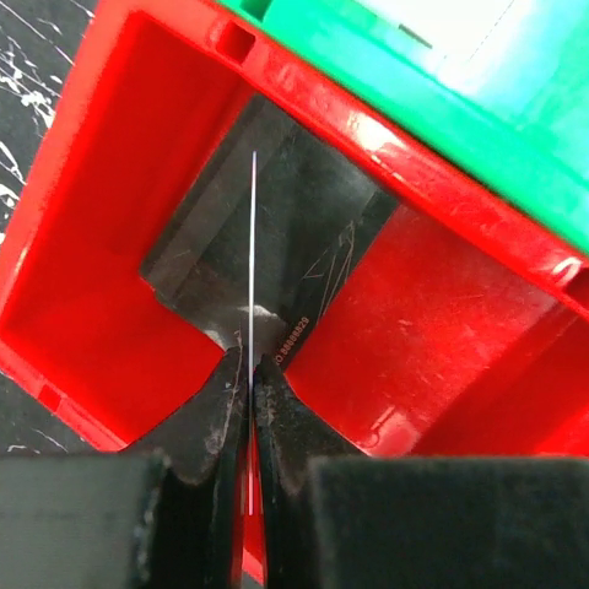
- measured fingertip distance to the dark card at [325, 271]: 5.8 cm
